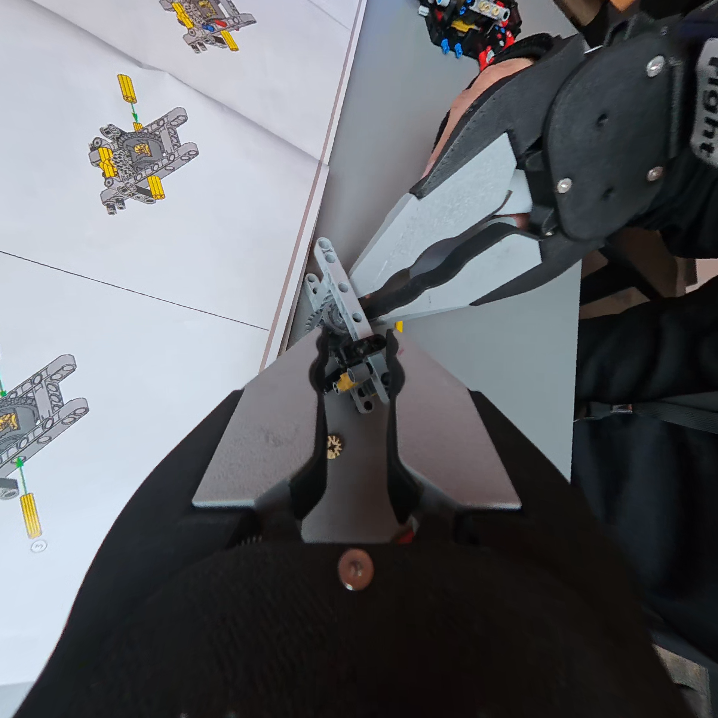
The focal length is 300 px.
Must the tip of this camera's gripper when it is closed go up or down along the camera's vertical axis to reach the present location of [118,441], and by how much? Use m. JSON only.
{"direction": "down", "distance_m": 0.050}

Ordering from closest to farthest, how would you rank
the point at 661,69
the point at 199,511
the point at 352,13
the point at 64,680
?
the point at 64,680
the point at 199,511
the point at 661,69
the point at 352,13

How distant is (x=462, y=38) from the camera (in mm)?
281

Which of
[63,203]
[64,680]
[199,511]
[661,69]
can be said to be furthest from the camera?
[63,203]

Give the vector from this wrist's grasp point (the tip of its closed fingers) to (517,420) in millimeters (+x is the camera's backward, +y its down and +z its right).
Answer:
(-88, 64, 127)

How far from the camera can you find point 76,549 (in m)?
0.117

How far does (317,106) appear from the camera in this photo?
7.98 inches

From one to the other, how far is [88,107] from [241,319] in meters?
0.116

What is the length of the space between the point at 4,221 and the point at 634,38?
248 mm

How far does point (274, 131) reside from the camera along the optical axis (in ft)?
0.610

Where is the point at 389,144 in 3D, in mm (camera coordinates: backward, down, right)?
(-230, -164, 23)

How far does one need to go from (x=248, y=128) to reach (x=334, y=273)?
4.09 inches

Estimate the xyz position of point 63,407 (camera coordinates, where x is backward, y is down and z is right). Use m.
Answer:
(-0.123, 0.020, -0.121)

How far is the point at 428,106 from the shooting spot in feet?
0.846

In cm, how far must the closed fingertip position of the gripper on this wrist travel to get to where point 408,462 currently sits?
9.1

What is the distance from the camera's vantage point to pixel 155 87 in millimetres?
151

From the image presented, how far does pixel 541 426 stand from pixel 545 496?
219mm

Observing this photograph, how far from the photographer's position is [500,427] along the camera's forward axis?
8.2 cm

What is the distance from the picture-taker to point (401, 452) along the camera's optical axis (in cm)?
7.4

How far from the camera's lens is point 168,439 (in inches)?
5.34

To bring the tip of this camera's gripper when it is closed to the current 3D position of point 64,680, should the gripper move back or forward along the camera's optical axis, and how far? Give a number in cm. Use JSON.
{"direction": "back", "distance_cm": 11.0}

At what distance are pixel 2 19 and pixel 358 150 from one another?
0.573 ft

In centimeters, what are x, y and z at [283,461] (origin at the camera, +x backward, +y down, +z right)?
(-7.2, 2.4, -1.8)

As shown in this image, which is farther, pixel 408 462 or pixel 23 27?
pixel 23 27

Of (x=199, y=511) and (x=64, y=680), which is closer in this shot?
(x=64, y=680)

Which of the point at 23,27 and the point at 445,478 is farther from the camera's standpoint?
the point at 23,27

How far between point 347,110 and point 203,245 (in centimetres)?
15.6
